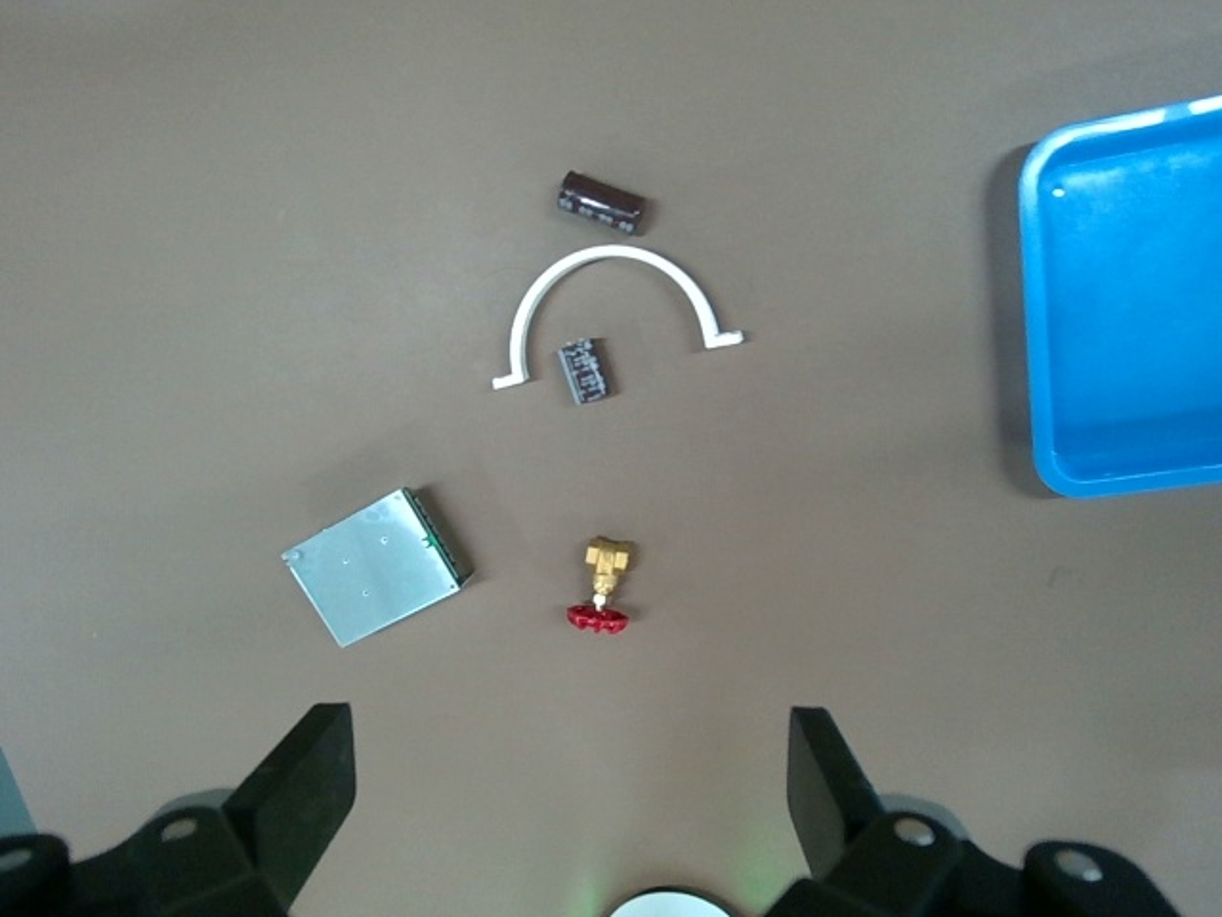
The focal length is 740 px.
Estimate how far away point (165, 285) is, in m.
0.635
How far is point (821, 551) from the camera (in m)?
0.614
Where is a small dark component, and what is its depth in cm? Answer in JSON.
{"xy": [587, 199], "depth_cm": 54.3}
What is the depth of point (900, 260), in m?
0.555
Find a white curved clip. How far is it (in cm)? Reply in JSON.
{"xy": [715, 339], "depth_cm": 56.2}
